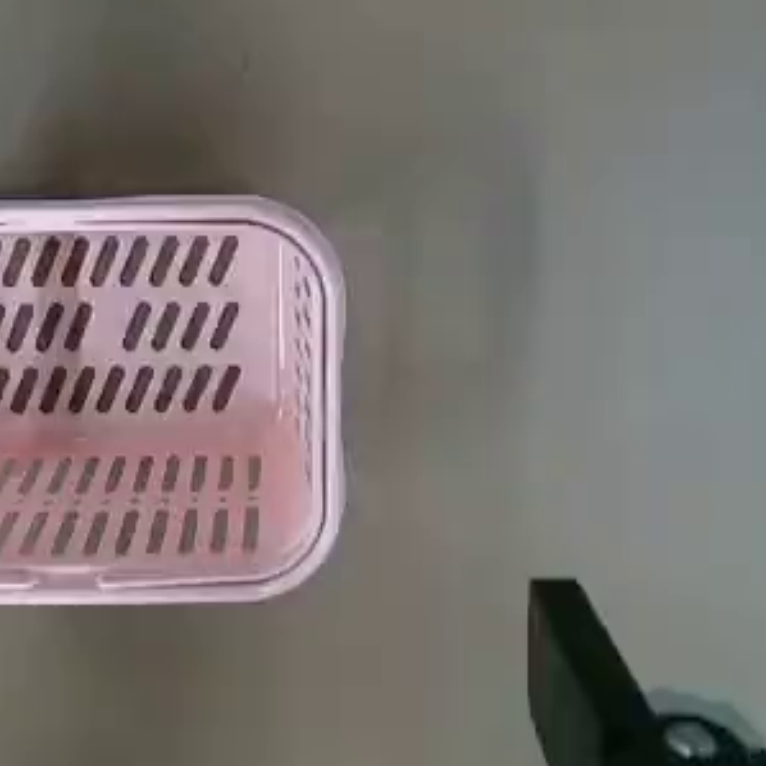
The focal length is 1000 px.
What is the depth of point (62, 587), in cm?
47.7
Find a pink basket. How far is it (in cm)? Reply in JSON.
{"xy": [34, 403], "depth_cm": 62.5}
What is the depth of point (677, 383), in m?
0.62
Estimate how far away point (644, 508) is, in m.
0.64
